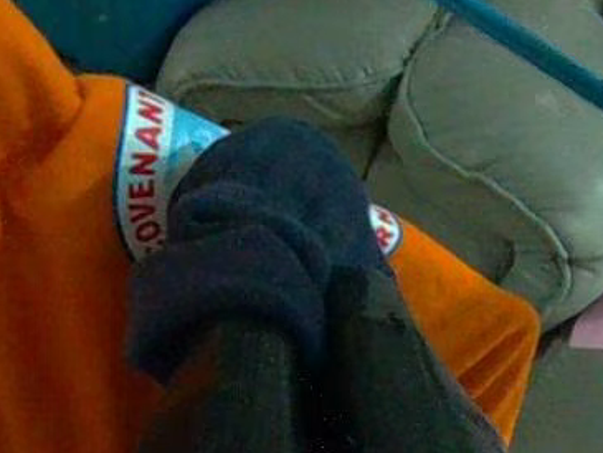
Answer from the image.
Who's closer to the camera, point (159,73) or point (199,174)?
point (199,174)

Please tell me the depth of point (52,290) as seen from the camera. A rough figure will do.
13 cm

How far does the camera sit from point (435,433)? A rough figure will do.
6 cm

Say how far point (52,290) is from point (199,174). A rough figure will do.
4 cm

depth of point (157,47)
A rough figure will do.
64 cm

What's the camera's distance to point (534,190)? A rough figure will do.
53 cm

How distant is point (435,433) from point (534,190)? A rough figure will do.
50 cm

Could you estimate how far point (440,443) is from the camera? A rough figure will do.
6 cm

